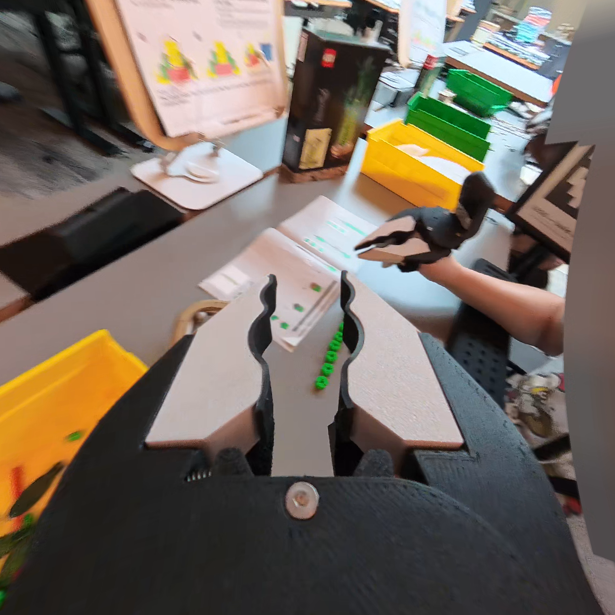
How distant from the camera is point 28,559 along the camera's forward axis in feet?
0.161

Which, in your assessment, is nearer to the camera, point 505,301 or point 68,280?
point 68,280

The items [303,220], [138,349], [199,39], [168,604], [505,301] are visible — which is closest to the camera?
[168,604]

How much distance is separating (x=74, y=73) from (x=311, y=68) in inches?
98.52

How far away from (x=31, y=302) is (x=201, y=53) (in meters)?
0.411

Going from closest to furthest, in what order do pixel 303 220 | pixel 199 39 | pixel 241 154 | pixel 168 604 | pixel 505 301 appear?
pixel 168 604
pixel 199 39
pixel 505 301
pixel 303 220
pixel 241 154

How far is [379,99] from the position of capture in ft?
3.835

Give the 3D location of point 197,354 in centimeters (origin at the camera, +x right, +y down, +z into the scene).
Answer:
(-3.3, 1.4, 8.7)

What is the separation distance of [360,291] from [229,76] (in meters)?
0.510

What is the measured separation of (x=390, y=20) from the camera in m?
3.580

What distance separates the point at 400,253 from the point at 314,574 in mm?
401

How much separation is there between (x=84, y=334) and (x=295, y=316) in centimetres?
27.4

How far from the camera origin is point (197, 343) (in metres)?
0.091

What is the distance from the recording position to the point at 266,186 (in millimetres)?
635

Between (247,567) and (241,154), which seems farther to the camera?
(241,154)

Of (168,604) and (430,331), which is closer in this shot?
(168,604)

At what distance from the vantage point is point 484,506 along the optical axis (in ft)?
0.174

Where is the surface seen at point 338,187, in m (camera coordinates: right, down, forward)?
(0.081, -0.304, 0.709)

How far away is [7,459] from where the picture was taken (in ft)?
0.843

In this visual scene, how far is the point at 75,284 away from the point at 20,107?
2.260 metres

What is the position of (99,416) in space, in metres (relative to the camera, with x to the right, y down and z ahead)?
(-0.220, 0.115, 0.309)

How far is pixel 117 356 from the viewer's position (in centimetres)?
26.9

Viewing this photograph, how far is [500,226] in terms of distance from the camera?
2.632ft
